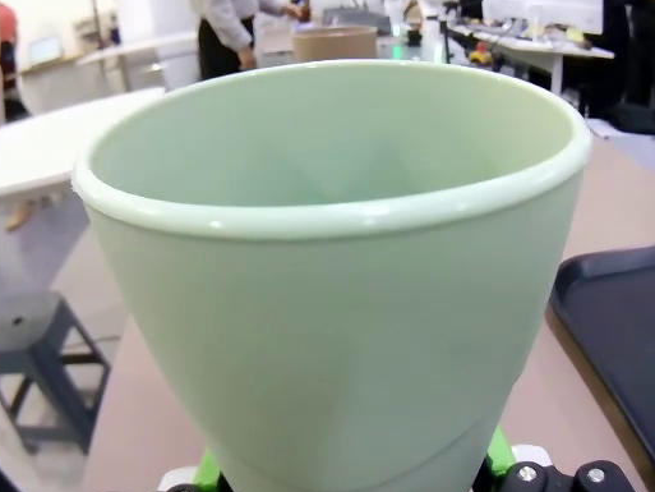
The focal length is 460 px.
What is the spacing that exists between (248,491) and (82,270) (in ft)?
7.40

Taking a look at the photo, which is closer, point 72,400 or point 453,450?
point 453,450

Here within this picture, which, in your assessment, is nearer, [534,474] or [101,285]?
[534,474]

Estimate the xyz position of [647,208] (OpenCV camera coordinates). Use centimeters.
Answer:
(33.8, -4.1, 40.9)

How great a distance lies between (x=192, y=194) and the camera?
9.8 centimetres

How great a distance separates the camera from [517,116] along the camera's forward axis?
0.274ft

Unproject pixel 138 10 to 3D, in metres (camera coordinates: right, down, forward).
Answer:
(-1.362, -1.708, 2.880)

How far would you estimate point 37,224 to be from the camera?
2.53m

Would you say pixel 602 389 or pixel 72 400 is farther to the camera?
pixel 72 400

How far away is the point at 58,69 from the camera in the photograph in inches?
123.81

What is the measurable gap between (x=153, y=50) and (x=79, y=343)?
7.954ft

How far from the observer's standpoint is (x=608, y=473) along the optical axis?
8.2 cm

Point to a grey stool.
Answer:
[31, 361]

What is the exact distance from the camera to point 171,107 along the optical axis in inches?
3.63

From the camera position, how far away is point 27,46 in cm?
313.7

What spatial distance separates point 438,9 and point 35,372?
1.97m

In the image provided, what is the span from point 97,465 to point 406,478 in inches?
8.47

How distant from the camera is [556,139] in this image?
71mm
